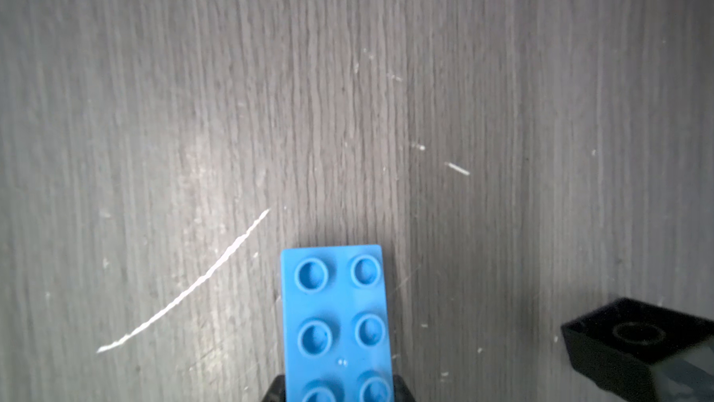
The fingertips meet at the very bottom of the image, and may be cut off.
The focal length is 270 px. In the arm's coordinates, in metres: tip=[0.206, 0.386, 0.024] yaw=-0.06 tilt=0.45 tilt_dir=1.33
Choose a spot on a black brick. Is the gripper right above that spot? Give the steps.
Black brick: at (652, 359)
Where the gripper would land: (346, 388)
Error right in the picture ≈ 0.097 m
Error up in the picture ≈ 0.015 m
Picture right, in the arm's axes = (cos(yaw), sin(yaw)) = (cos(-0.06), sin(-0.06)) = (0.998, -0.060)
Picture up, in the arm's axes = (-sin(yaw), cos(yaw)) = (0.060, 0.998)
Move = error right × picture right + error up × picture up = 0.097 × (0.998, -0.060) + 0.015 × (0.060, 0.998) = (0.098, 0.009) m
New position = tip + move = (0.206, 0.386) + (0.098, 0.009) = (0.304, 0.395) m
Length of the move = √(0.098² + 0.009²) = 0.098 m
Lined up (within 0.02 m)? 0.098 ≥ 0.02, so no
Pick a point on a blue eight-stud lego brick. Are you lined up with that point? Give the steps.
Blue eight-stud lego brick: at (336, 310)
Where the gripper would land: (346, 388)
Error right in the picture ≈ -0.005 m
Error up in the picture ≈ 0.031 m
Picture right, in the arm's axes = (cos(yaw), sin(yaw)) = (cos(-0.06), sin(-0.06)) = (0.998, -0.060)
Picture up, in the arm's axes = (-sin(yaw), cos(yaw)) = (0.060, 0.998)
Move = error right × picture right + error up × picture up = -0.005 × (0.998, -0.060) + 0.031 × (0.060, 0.998) = (-0.003, 0.031) m
New position = tip + move = (0.206, 0.386) + (-0.003, 0.031) = (0.203, 0.417) m
Length of the move = √((-0.003)² + 0.031²) = 0.031 m
Lined up (within 0.02 m)? 0.031 ≥ 0.02, so no
